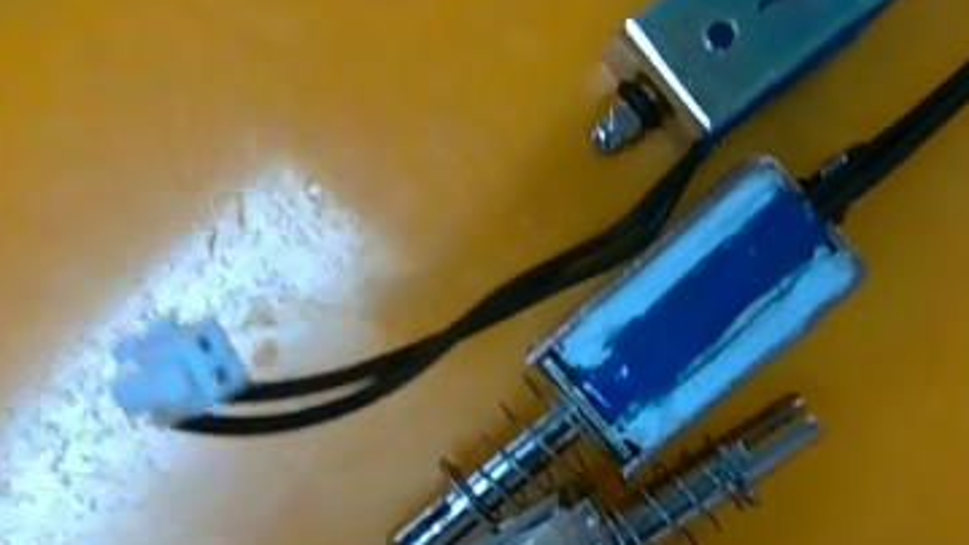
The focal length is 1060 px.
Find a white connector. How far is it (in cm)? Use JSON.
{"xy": [168, 370], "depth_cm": 12.1}
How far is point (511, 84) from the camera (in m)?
0.12
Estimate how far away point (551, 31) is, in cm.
11.4
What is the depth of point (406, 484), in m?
0.12
